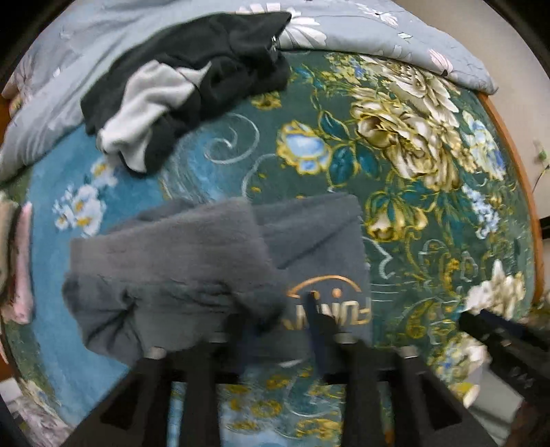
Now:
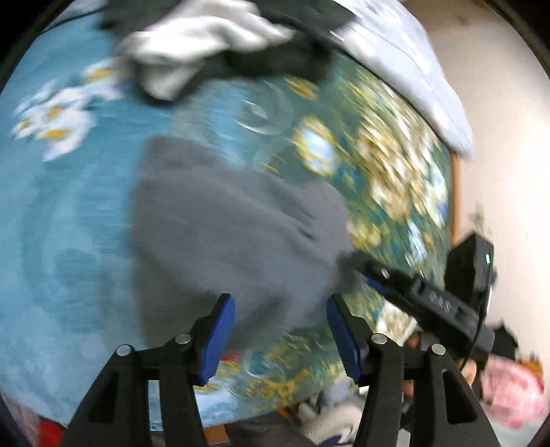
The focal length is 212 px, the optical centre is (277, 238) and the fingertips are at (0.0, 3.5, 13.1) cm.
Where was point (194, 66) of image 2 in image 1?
[145, 137]
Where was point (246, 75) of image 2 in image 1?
[211, 117]
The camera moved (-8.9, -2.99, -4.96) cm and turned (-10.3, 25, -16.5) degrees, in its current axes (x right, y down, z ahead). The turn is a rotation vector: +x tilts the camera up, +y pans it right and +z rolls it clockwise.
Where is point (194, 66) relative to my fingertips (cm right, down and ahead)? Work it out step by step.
Same point in image 1: (145, 137)
Lens distortion: too large to triangulate
Estimated depth ≈ 15.3 cm
Right of the camera ≈ -8.7 cm
Down from the camera ≈ -18.0 cm
Offset = (right, down, depth) - fingertips = (-8.7, -18.0, 15.3) - (0.0, 3.5, 13.1) = (-8.7, -21.5, 2.2) cm
Is that point where the fingertips would close? no
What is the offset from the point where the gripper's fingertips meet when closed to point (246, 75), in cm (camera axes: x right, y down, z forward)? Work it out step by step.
Same point in image 1: (211, 117)
Lens distortion: large, but it has little effect on this depth
Without the rotation = (211, 117) rotated by (10.3, -25, 16.5) degrees = (130, -21)
Disparity in x = 130 - 246 = -116 px
Pixels from centre = 130 - 277 = -147 px
Depth = (focal length × move right - pixels from centre × move ahead) / disparity = (212 × (-8.9) - (-147) × (-4.96)) / (-116) = (-1886.8 - 729.12) / (-116) = -2615.92 / (-116) = 22.6 cm
Right of the camera ≈ -4.3 cm
Down from the camera ≈ -22.4 cm
Offset = (right, down, depth) - fingertips = (-4.3, -22.4, 22.6) - (0.0, 3.5, 13.1) = (-4.3, -25.9, 9.5) cm
Is that point where the fingertips would close? no
